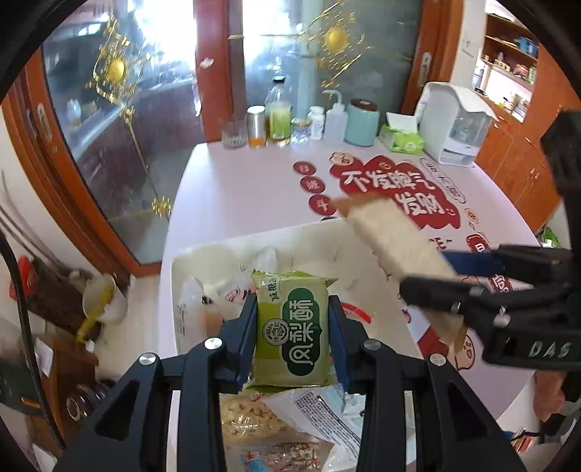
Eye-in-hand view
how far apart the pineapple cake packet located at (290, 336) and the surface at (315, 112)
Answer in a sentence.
In the real scene, the pineapple cake packet located at (290, 336) and the surface at (315, 112) are separated by 627 mm, point to point.

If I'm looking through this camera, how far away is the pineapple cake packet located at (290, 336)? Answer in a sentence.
Measured from the camera, the pineapple cake packet located at (290, 336) is 98 mm away.

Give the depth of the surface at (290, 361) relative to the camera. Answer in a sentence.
The range from the camera to the surface at (290, 361) is 95 mm.

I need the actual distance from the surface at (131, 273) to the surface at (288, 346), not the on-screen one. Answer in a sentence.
Between the surface at (131, 273) and the surface at (288, 346), the distance is 1331 mm.

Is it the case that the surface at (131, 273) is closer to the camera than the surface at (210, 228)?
no

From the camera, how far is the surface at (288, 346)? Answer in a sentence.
The surface at (288, 346) is at a depth of 97 mm.

